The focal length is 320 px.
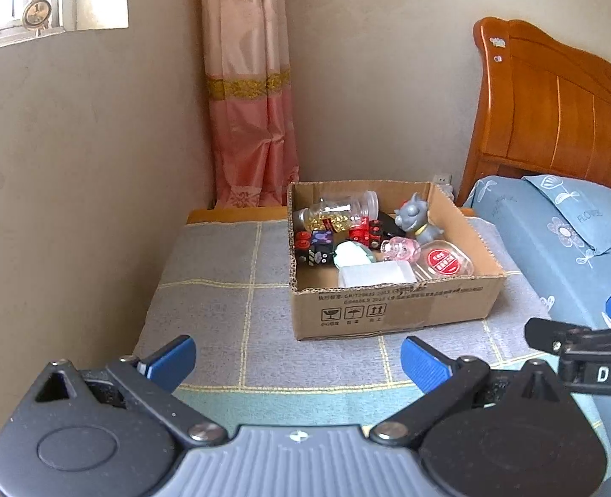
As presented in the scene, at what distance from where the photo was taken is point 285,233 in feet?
1.655

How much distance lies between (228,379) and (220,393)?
19 millimetres

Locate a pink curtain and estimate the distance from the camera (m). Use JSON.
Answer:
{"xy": [247, 106], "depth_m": 0.745}

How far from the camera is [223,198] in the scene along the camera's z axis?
2.959 feet

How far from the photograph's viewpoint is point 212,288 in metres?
0.404

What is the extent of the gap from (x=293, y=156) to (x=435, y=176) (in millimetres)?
634

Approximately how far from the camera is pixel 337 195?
0.505 metres

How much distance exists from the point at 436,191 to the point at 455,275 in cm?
19.9

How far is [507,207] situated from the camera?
83.8 cm

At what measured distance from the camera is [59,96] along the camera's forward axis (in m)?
0.241

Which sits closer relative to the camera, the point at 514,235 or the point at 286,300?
the point at 286,300

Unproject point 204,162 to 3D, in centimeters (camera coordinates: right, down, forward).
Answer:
(-28.0, -24.3, 83.4)

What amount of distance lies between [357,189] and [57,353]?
1.579 ft

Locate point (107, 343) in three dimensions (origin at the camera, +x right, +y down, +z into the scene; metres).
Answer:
(-0.273, 0.128, 0.361)

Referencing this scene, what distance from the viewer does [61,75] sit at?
0.767ft

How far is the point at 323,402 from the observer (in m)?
0.285

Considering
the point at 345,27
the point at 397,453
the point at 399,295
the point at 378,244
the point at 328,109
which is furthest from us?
the point at 328,109

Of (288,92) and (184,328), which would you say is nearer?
(184,328)
